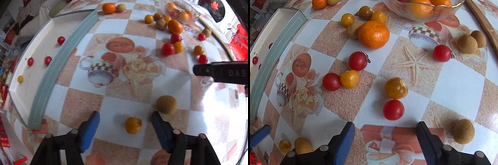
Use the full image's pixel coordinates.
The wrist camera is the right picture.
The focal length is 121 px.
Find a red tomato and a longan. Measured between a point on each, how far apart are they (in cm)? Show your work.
Red tomato: at (393, 110), depth ≈ 11.3 cm
Longan: at (463, 131), depth ≈ 9.7 cm
Difference in the image plane ≈ 7.2 cm
Depth difference = 11.3 - 9.7 = 1.6 cm
Distance = √(difference in the image plane² + depth difference²) = √(7.2² + 1.6²) = 7.4 cm
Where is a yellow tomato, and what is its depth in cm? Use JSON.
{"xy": [395, 88], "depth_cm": 11.5}
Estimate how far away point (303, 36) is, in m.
0.176
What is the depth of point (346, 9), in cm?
17.2
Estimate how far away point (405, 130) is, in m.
0.124
